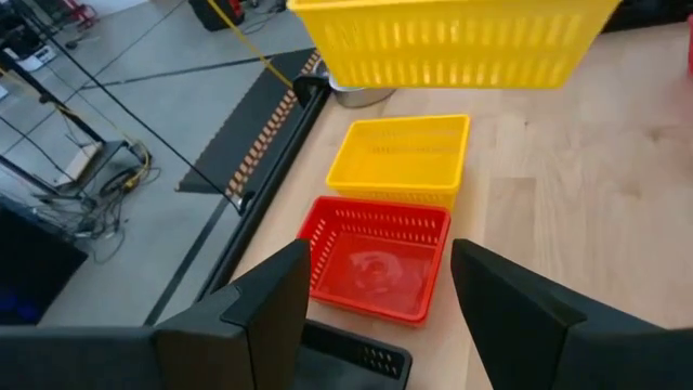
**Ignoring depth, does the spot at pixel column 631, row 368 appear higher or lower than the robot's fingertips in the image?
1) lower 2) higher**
1

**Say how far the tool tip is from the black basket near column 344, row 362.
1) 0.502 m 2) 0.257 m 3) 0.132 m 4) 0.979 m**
2

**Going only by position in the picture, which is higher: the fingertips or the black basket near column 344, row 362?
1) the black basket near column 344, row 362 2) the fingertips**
2

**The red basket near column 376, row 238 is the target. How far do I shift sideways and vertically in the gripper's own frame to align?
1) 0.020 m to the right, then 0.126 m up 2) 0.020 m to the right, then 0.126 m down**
2

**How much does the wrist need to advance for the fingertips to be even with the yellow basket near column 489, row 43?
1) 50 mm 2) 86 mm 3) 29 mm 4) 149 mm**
2

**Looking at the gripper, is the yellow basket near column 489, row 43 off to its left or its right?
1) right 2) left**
1

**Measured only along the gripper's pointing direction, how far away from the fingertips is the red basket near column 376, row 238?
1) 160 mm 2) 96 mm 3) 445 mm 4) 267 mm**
4

